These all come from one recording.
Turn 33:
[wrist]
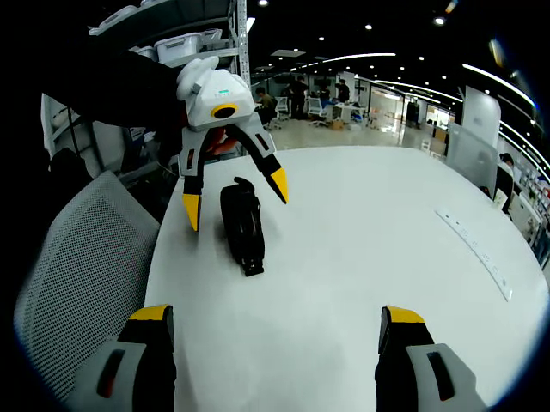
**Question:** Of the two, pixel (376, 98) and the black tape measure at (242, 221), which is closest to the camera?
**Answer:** The black tape measure at (242, 221)

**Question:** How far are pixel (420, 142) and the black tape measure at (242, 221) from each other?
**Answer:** Roughly 5.174 metres

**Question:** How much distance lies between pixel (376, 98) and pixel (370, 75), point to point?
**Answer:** Roughly 0.846 metres

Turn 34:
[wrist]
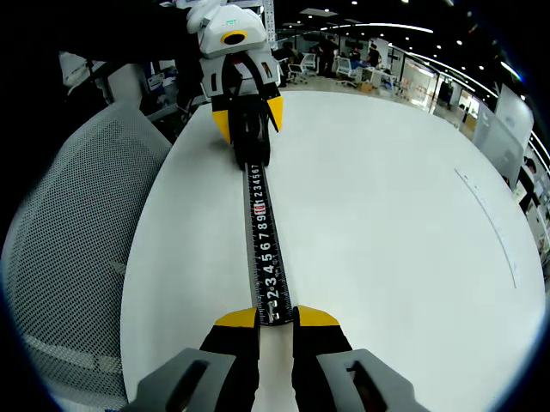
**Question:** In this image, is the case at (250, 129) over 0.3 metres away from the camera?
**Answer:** No

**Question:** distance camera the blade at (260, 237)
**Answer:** Roughly 0.155 metres

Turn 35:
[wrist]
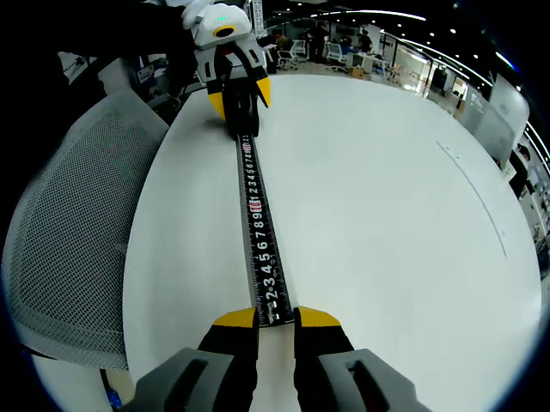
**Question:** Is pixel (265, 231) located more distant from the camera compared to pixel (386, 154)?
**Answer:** No

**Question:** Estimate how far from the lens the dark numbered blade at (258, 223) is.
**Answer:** Roughly 0.161 metres

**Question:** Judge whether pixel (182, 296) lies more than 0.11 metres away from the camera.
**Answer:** Yes

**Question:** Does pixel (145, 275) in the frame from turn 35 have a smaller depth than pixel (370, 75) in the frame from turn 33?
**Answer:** Yes

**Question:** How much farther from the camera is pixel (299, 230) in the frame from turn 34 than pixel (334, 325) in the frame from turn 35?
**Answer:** 0.090 metres

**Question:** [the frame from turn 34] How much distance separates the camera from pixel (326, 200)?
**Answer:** Roughly 0.190 metres

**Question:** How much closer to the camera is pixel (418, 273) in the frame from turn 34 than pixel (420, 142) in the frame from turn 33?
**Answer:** 3.138 metres

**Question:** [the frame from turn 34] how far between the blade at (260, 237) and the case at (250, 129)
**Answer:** Roughly 0.135 metres

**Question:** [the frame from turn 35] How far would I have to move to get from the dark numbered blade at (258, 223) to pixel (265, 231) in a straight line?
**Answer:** Roughly 0.010 metres

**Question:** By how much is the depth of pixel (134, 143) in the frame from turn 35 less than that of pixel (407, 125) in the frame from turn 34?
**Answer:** 0.098 metres

